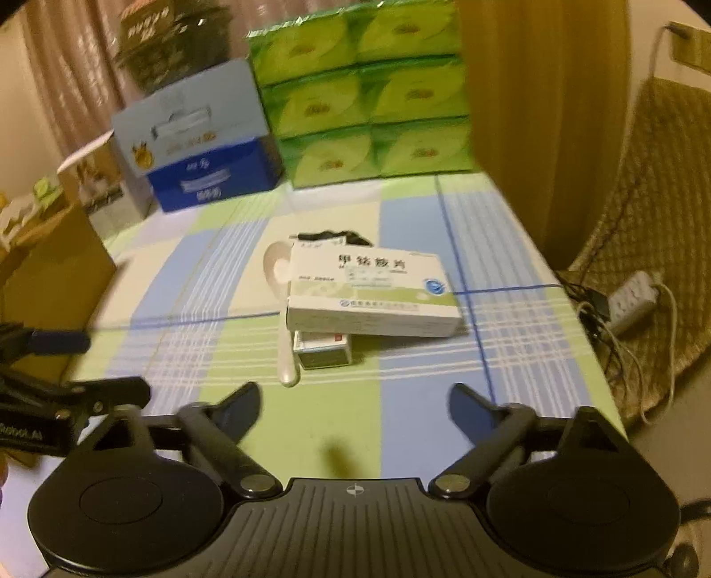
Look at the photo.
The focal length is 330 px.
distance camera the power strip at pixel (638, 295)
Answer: 44.6 centimetres, roughly.
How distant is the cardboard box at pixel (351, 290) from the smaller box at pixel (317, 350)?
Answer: 4.8 centimetres
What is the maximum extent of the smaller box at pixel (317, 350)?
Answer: Roughly 4.0 centimetres.
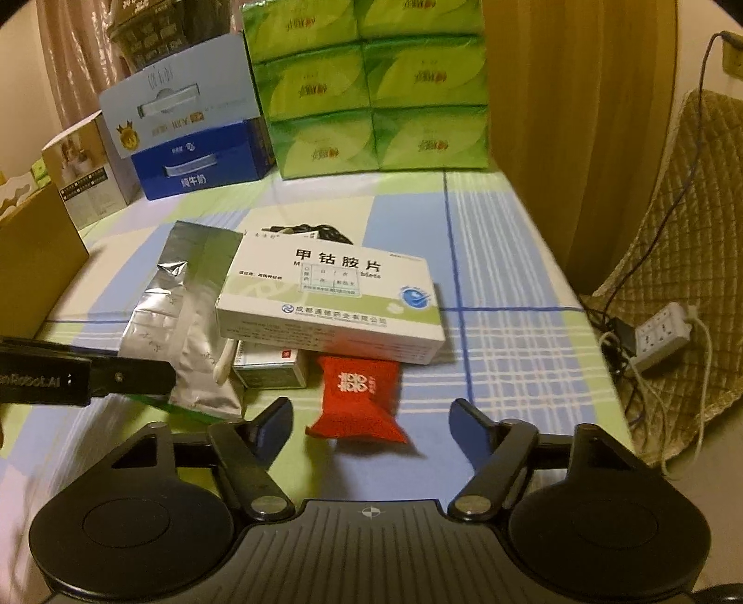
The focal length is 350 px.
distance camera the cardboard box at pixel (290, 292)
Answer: 17.9 centimetres, roughly.
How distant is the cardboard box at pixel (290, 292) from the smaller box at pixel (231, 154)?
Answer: 34.7 centimetres
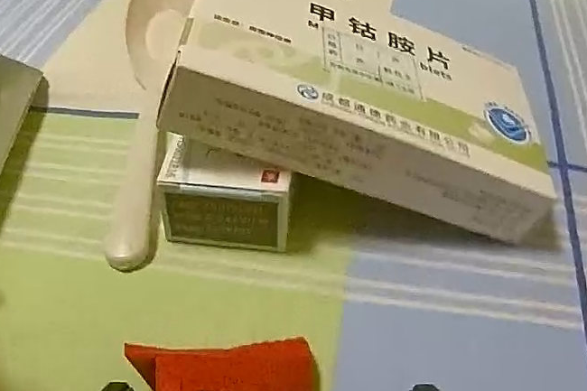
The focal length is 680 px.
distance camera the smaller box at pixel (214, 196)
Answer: 19.6 centimetres, roughly.
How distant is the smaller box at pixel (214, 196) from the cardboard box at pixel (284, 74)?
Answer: 4.1 centimetres
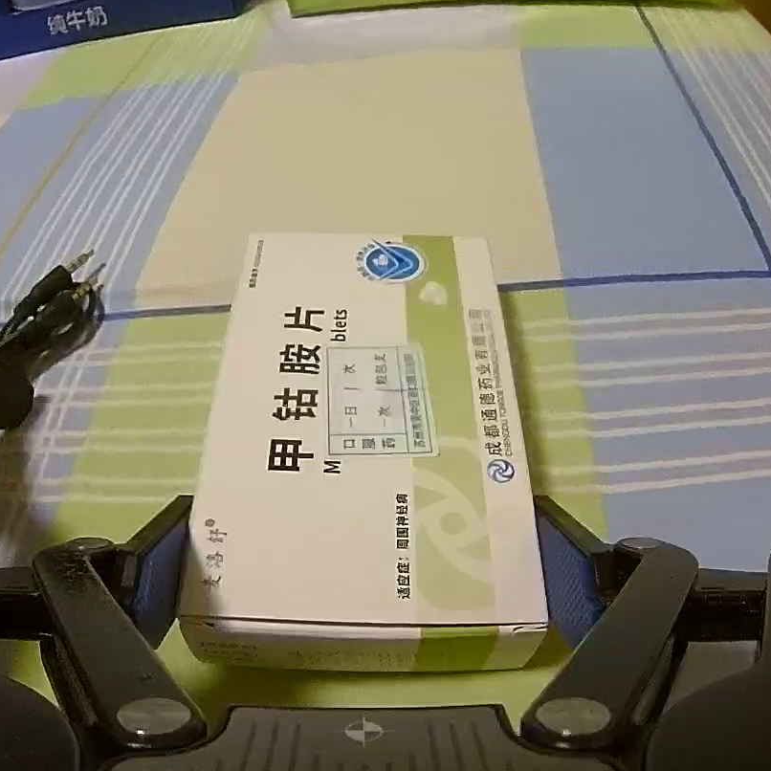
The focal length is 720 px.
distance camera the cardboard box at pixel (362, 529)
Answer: 12.7 centimetres, roughly.
